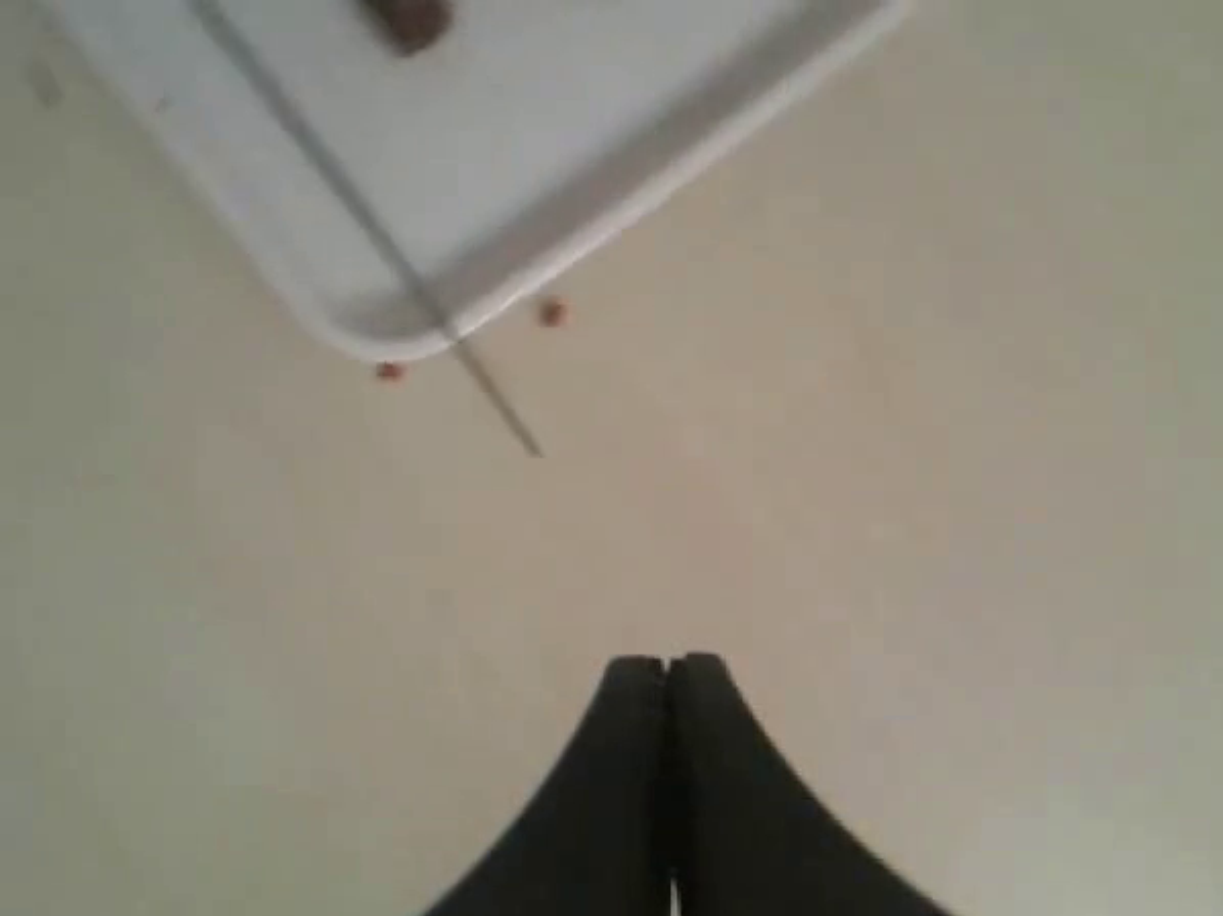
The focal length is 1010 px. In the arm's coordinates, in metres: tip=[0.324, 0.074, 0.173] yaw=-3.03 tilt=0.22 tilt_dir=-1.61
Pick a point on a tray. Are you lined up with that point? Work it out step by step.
Tray: at (506, 148)
Where the gripper would land: (625, 476)
Gap right in the picture ≈ -0.035 m
Gap up in the picture ≈ 0.097 m
Picture right, in the arm's axes = (cos(yaw), sin(yaw)) = (cos(-3.03), sin(-3.03)) = (-0.994, -0.111)
Picture up, in the arm's axes = (-sin(yaw), cos(yaw)) = (0.111, -0.994)
Move = gap right × picture right + gap up × picture up = -0.035 × (-0.994, -0.111) + 0.097 × (0.111, -0.994) = (0.046, -0.093) m
New position = tip + move = (0.324, 0.074) + (0.046, -0.093) = (0.370, -0.019) m
Length of the move = √(0.046² + (-0.093)²) = 0.104 m
Lined up (within 0.02 m)? 0.104 ≥ 0.02, so no
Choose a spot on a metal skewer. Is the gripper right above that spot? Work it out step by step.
Metal skewer: at (379, 240)
Where the gripper would land: (625, 476)
Gap right in the picture ≈ -0.072 m
Gap up in the picture ≈ 0.068 m
Picture right, in the arm's axes = (cos(yaw), sin(yaw)) = (cos(-3.03), sin(-3.03)) = (-0.994, -0.111)
Picture up, in the arm's axes = (-sin(yaw), cos(yaw)) = (0.111, -0.994)
Move = gap right × picture right + gap up × picture up = -0.072 × (-0.994, -0.111) + 0.068 × (0.111, -0.994) = (0.079, -0.060) m
New position = tip + move = (0.324, 0.074) + (0.079, -0.060) = (0.403, 0.014) m
Length of the move = √(0.079² + (-0.060)²) = 0.099 m
Lined up (within 0.02 m)? 0.099 ≥ 0.02, so no
